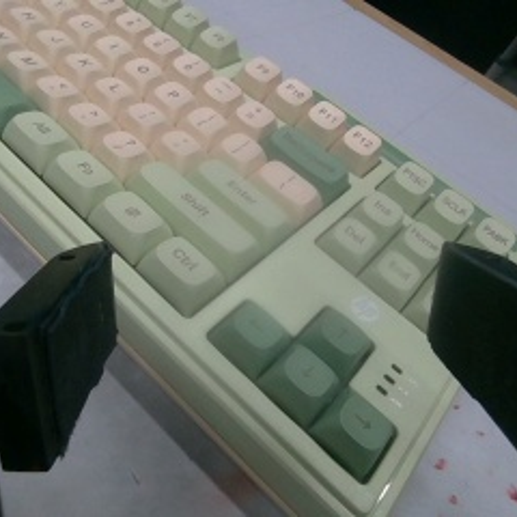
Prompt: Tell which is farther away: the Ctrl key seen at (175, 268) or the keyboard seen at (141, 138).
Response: the keyboard

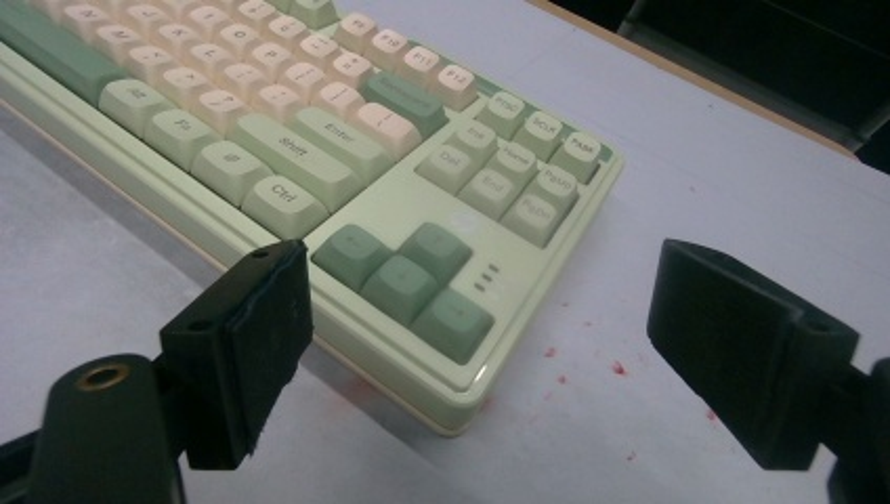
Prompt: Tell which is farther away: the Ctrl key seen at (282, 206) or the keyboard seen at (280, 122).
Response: the keyboard

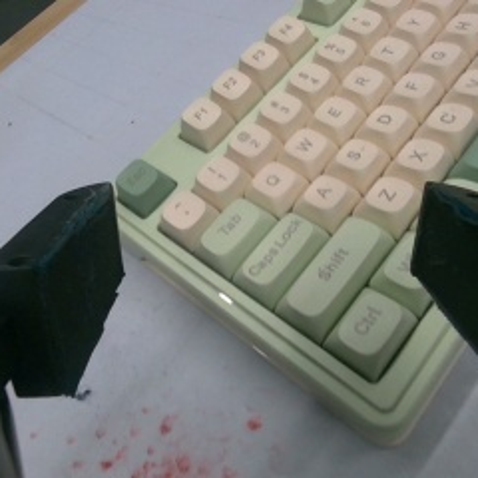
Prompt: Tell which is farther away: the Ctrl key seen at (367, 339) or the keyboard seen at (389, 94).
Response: the keyboard

